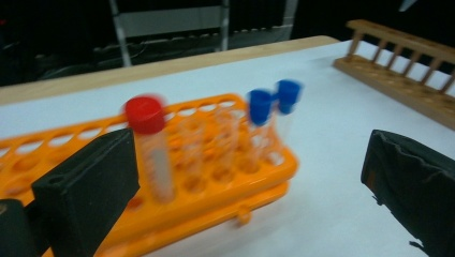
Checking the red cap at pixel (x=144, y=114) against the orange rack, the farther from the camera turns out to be the orange rack.
